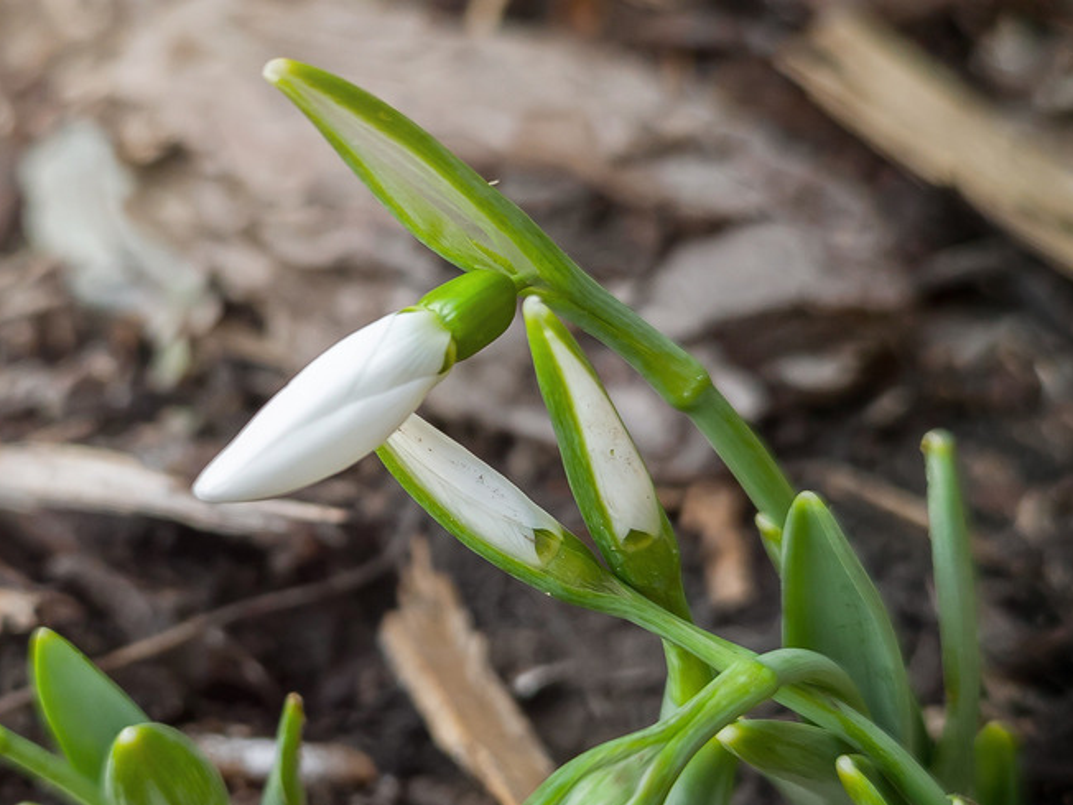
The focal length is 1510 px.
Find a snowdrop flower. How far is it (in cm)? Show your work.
Location: (361, 392)
Edges: (201, 497), (512, 283)
Size in pixels = √((512 - 201)² + (497 - 283)²) = 378 px
Actual size ≈ 2.6 cm
Depth = focal length × actual size / size in pixels = 1510 × 2.6 / 378 = 10.4 cm
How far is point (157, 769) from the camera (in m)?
0.119
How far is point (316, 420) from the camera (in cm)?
10.1
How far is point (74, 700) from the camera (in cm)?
12.9
